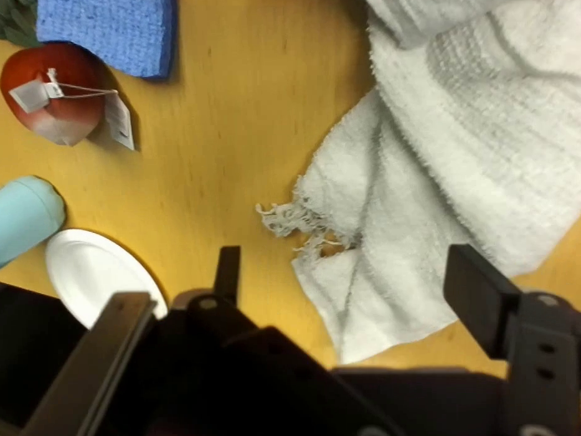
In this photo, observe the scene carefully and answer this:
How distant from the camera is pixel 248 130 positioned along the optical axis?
361 millimetres

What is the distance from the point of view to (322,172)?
1.099 feet

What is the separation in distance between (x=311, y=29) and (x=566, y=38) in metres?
0.15

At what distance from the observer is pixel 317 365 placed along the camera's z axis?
0.09m

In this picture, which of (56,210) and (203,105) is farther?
(56,210)

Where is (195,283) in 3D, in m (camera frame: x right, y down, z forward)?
(-0.101, 0.069, 0.477)

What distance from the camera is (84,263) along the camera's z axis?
1.731 feet

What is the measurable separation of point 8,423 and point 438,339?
1.02 m

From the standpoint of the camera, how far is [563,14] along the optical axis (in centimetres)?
22.2

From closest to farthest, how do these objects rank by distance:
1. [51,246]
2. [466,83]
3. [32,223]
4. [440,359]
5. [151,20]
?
[466,83]
[151,20]
[440,359]
[32,223]
[51,246]

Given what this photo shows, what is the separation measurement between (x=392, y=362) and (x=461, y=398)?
35.5 centimetres

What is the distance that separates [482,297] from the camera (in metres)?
0.14

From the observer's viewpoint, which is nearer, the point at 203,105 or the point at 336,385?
the point at 336,385

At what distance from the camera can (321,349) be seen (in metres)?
0.45

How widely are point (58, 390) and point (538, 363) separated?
3.60 inches

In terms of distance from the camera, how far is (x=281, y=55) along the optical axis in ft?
1.05

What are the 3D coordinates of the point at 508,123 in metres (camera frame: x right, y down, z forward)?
(0.117, -0.051, 0.252)

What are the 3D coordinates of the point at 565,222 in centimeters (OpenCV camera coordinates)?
(15.4, 0.3, 26.5)

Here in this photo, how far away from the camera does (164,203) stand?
1.431ft

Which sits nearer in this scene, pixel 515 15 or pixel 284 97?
pixel 515 15

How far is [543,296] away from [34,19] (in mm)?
410

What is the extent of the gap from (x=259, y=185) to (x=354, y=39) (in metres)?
0.14

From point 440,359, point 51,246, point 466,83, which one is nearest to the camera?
point 466,83
